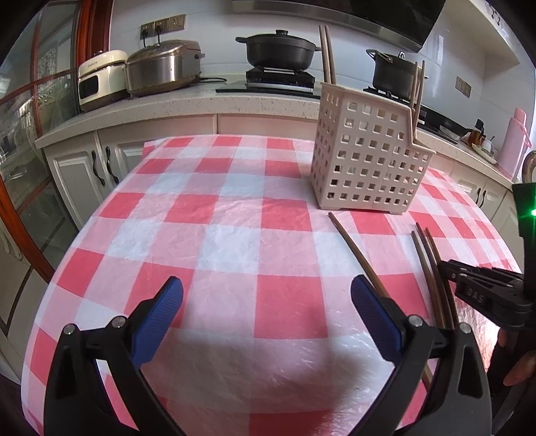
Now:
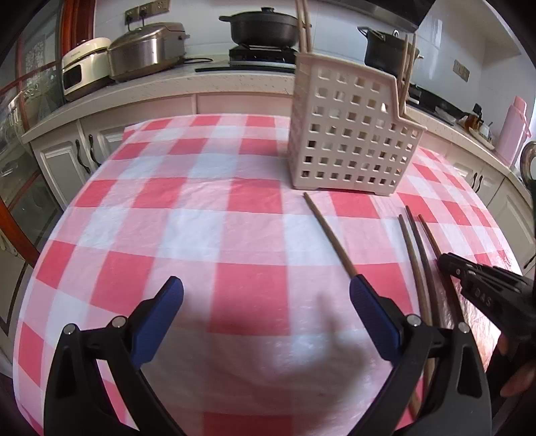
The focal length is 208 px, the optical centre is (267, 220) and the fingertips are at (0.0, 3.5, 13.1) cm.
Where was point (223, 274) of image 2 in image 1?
[265, 285]
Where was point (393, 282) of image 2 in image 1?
[410, 290]
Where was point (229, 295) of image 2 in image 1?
[271, 304]
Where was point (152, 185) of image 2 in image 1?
[183, 201]
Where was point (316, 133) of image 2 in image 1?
[342, 159]
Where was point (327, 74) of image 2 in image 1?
[354, 106]
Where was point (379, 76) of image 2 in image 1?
[397, 108]
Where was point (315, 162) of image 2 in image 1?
[340, 184]
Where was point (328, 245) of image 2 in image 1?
[353, 258]
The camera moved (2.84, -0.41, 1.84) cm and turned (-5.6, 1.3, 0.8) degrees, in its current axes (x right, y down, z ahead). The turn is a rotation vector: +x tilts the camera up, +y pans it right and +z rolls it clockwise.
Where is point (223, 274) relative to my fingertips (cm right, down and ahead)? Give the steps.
Same point in image 1: (265, 285)
Lens distortion: small
Without the rotation = (265, 285) rotated by (5.6, -1.3, -0.8) degrees = (261, 263)
Parallax in x = 261 - 223 = 38 px
Pixels from centre = 261 - 267 = -6 px
Depth = (focal length * move right - pixels from centre * move ahead) / parallax = (208 * 2.84 - (-6) * 1.84) / 38 = (590.72 - (-11.04)) / 38 = 601.76 / 38 = 15.8 cm
Right of the camera: about -3.4 cm
Down from the camera: about 4.3 cm
From the fingertips = (right, down, depth) - fingertips = (-3.4, 4.3, 15.8) - (0.0, 3.5, 13.1) = (-3.4, 0.8, 2.7) cm
Is that point where the fingertips would close? no
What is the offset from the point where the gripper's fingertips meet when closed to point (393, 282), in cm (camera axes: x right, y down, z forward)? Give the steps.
Same point in image 1: (410, 290)
Lens distortion: too large to triangulate
Depth by eye: about 15.6 cm
Right of the camera: about 11.4 cm
Down from the camera: about 5.6 cm
From the fingertips = (right, down, depth) - fingertips = (11.4, 5.6, 15.6) - (0.0, 3.5, 13.1) = (11.4, 2.1, 2.5) cm
Is that point where the fingertips would close? no
